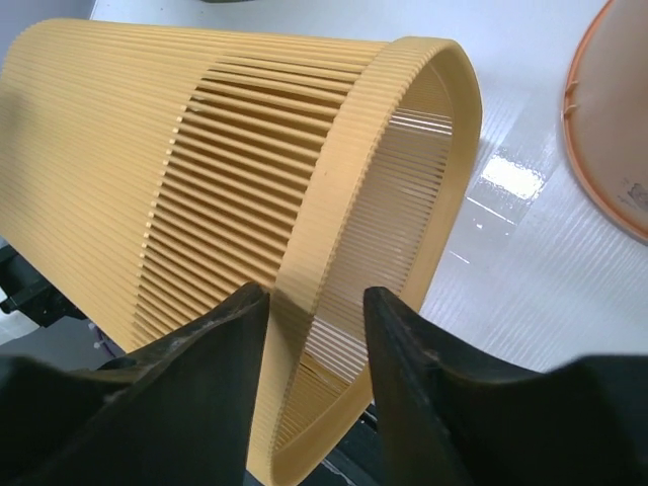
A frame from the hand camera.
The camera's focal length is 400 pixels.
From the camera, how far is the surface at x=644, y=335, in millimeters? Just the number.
307
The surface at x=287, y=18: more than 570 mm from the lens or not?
no
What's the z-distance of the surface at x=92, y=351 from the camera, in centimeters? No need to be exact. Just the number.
55
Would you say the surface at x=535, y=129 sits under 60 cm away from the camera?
yes
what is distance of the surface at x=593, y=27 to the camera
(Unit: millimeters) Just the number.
306
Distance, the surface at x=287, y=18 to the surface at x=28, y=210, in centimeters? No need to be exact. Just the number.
31
